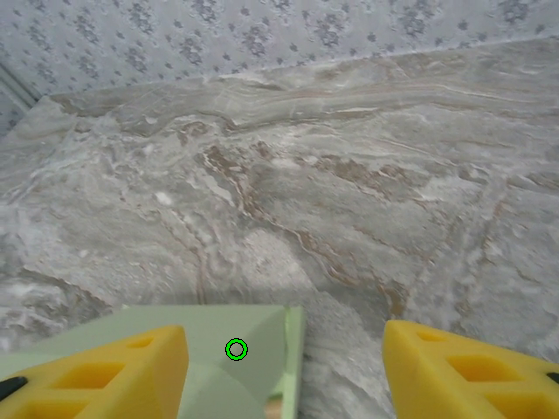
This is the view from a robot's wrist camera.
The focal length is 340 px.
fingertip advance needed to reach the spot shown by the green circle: 5 cm
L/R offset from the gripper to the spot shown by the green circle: Left by 2 cm
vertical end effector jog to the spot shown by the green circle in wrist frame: Down by 6 cm
